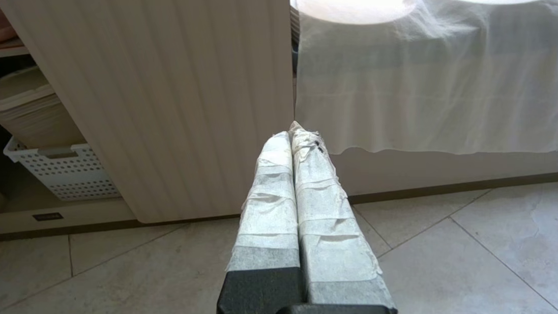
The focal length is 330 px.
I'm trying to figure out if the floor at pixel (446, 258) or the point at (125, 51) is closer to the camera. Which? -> the point at (125, 51)
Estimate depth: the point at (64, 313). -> 72.6 centimeters
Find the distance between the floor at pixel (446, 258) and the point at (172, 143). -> 66.1 centimeters
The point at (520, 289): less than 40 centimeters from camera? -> no
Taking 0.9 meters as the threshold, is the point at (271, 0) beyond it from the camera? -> no
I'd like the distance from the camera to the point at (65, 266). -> 80.6 centimeters
